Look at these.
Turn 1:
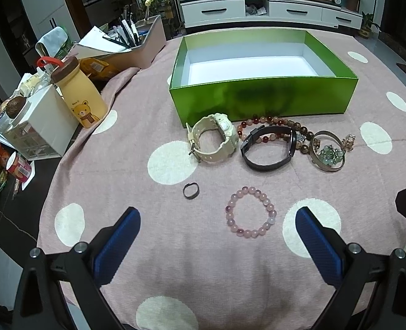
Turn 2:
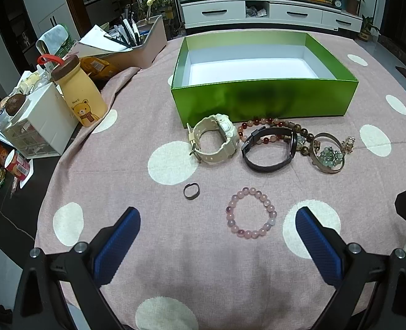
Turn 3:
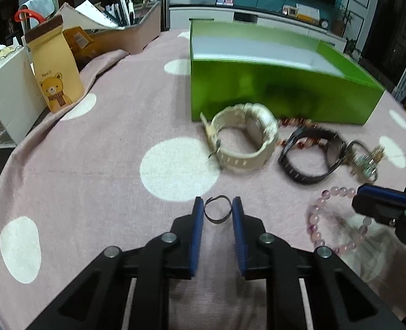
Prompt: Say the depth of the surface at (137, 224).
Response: approximately 0.135 m

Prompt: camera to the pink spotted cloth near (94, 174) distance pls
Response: approximately 0.159 m

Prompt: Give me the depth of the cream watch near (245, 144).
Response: approximately 0.187 m

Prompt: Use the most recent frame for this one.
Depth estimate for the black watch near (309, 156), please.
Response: approximately 0.179 m

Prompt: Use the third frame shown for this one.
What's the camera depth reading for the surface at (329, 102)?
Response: approximately 0.185 m

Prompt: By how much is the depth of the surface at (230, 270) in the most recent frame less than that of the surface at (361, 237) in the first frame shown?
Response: 0.034 m

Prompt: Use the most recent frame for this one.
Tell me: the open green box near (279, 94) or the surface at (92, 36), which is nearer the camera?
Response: the open green box near (279, 94)

